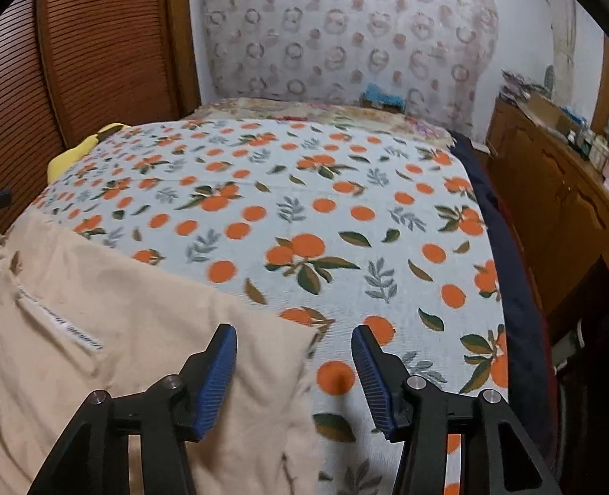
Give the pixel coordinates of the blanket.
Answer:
(340,210)

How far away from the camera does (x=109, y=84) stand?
0.717 meters

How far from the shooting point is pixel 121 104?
2.694ft

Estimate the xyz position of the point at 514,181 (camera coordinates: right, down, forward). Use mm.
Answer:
(1288, -420, 1232)

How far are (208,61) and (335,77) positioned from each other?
107.9 centimetres

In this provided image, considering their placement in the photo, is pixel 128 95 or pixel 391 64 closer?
pixel 128 95

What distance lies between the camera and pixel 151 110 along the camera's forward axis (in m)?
1.007

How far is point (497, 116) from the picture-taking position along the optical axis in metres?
1.404

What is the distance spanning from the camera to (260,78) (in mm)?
1803

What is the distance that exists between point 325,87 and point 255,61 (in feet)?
1.949

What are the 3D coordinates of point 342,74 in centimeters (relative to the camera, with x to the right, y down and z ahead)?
(28.2, -125.6, 163.7)

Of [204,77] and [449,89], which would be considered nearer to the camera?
[449,89]

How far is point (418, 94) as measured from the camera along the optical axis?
1.553 meters

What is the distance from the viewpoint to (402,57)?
4.662 ft

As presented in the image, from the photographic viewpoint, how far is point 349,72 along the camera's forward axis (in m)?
1.612

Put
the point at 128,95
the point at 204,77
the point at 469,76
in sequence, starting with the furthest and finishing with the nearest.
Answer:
the point at 204,77
the point at 469,76
the point at 128,95

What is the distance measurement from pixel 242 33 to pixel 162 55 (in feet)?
3.181

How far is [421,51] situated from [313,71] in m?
0.809
